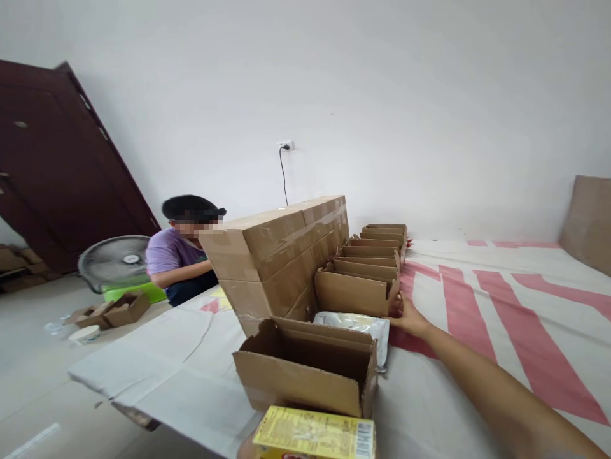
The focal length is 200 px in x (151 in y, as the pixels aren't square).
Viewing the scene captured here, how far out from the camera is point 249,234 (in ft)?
1.260

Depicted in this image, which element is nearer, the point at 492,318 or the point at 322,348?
the point at 322,348

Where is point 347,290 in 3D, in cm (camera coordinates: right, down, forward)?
(11.0, 21.1, 50.5)

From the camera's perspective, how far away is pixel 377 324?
1.499 feet

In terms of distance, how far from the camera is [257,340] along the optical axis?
380 mm

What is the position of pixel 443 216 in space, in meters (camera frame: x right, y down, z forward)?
(0.928, -0.119, 1.199)

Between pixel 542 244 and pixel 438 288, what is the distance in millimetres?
805

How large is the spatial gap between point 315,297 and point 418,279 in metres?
0.425

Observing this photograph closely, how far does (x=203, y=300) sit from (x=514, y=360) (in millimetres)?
1000

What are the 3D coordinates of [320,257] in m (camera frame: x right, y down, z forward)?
(0.053, 0.122, 0.646)

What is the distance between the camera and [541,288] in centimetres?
53.4

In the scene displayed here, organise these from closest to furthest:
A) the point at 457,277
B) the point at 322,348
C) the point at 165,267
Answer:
the point at 322,348 → the point at 457,277 → the point at 165,267

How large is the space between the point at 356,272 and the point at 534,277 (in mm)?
706

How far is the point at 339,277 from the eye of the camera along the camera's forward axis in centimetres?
51.4

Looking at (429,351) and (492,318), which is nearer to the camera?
(429,351)

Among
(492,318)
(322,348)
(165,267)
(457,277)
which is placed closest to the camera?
(322,348)

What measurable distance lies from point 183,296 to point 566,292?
1.408 meters

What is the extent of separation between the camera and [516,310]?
1.511 ft

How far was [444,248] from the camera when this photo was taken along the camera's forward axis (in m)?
0.959

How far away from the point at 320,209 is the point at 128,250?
2.082m

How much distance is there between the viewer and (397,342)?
0.463m

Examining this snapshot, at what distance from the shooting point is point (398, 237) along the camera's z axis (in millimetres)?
832

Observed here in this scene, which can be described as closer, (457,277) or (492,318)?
(492,318)
